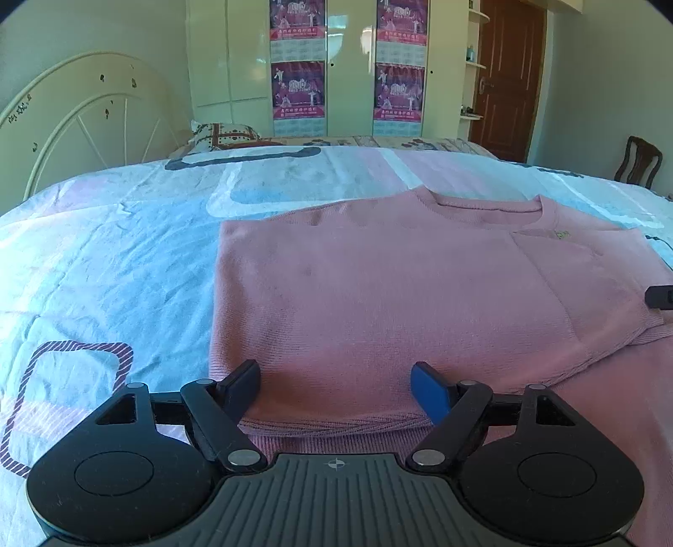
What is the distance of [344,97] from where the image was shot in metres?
2.012

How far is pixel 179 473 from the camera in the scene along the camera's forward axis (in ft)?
0.167

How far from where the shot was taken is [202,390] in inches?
3.60

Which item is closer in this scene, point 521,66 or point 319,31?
point 319,31

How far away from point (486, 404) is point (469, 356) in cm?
8.5

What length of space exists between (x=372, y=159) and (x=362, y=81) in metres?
2.035

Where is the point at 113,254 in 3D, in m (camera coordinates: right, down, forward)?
(-0.210, -0.035, 0.240)

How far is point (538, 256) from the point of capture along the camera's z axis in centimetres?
23.6

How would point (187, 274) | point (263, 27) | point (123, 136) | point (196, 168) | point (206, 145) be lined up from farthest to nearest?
point (263, 27) → point (206, 145) → point (123, 136) → point (196, 168) → point (187, 274)

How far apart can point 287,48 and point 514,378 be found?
240.1cm

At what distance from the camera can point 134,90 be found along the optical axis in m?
1.013

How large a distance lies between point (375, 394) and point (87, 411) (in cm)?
16.3

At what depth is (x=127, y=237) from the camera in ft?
0.862

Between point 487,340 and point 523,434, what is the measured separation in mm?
118

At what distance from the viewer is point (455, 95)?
6.764 feet

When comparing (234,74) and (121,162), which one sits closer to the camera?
(121,162)

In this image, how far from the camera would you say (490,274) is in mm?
218

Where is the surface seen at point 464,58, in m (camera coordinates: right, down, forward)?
(1.009, -1.846, 1.837)

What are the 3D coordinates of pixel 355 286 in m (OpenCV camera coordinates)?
(0.012, -0.004, 0.210)

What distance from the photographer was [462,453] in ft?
0.212

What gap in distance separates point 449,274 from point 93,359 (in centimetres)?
25.3

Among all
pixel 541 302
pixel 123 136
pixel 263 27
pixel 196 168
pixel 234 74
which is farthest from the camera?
pixel 234 74

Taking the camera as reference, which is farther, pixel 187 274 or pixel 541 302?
pixel 187 274
